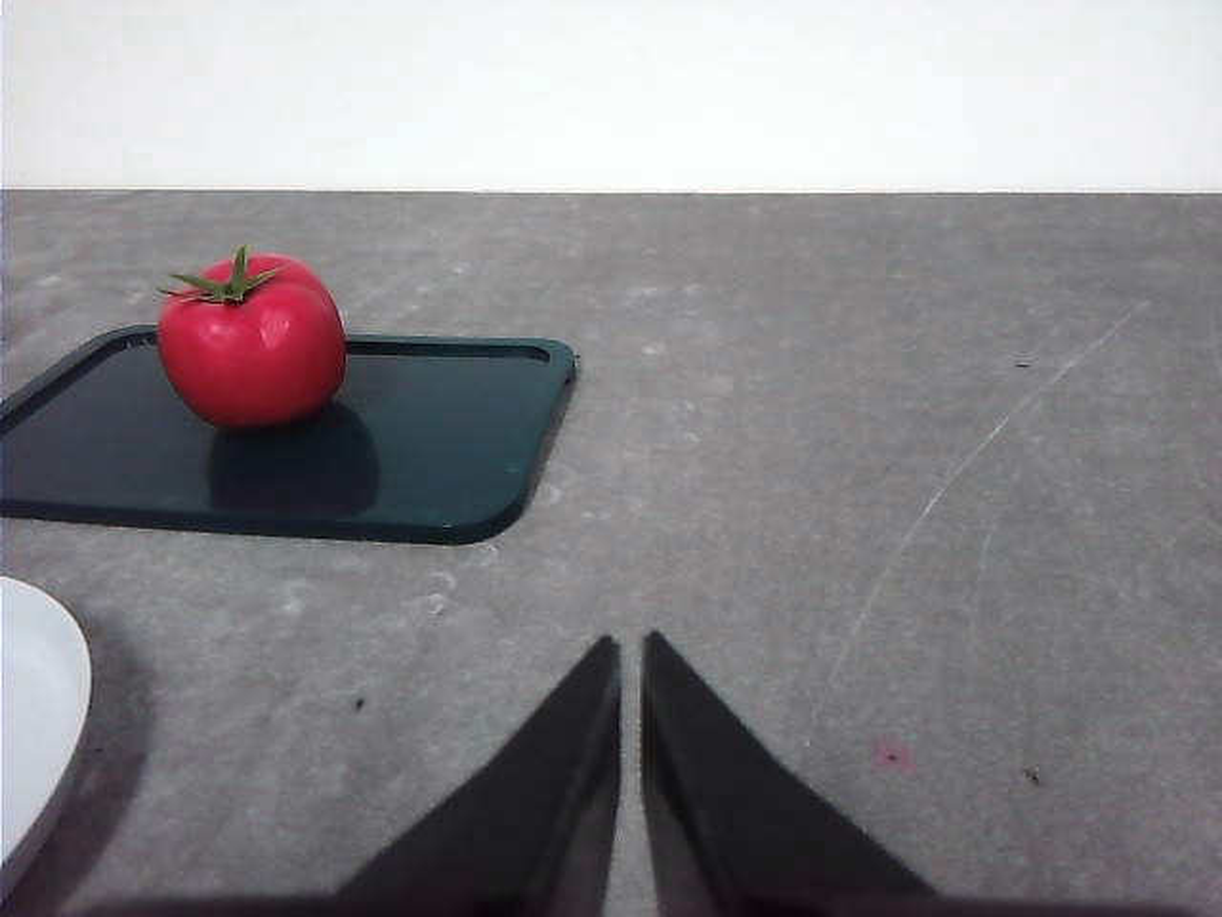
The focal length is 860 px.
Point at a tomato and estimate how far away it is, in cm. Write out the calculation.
Pixel: (252, 352)
Edge pixels: (169, 375), (334, 306)
Apparent span = sqrt((334 - 169)^2 + (375 - 306)^2) = 179 px
Physical span: about 7.4 cm
Depth = focal length * physical span / apparent span = 860 * 7.4 / 179 = 35.6 cm
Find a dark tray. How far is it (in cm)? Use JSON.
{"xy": [426, 447], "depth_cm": 38.1}
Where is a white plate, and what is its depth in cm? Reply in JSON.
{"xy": [44, 654], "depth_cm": 27.6}
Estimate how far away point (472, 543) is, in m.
0.332
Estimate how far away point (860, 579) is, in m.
0.307
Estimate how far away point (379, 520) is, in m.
0.333
